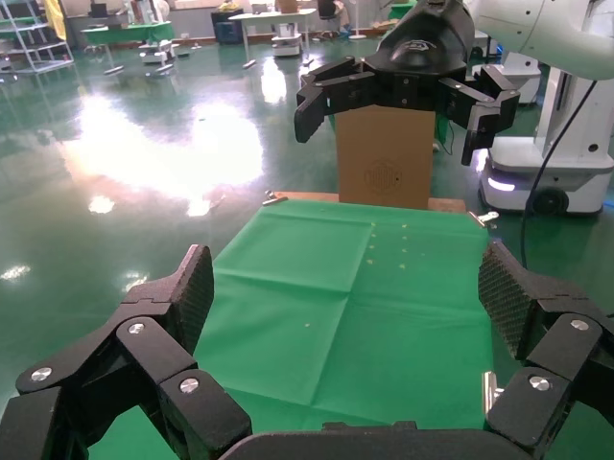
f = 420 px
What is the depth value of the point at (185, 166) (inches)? 119.8 in
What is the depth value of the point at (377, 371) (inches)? 26.5 in
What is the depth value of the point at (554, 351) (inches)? 3.7 in
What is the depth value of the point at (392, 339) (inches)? 28.7 in
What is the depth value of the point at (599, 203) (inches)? 84.6 in
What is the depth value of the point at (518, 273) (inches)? 5.1 in
